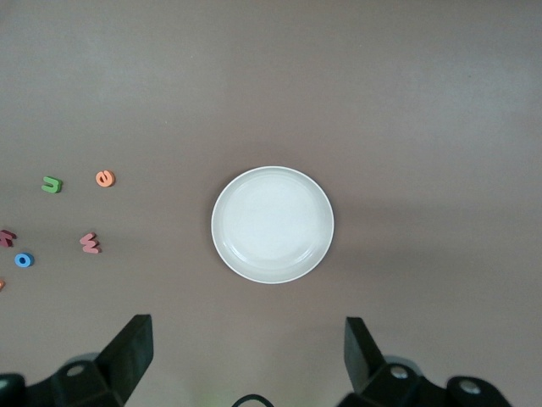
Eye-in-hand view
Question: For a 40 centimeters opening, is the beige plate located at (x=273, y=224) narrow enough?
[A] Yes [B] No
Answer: A

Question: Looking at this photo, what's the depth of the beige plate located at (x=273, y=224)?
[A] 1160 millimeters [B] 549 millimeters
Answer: B

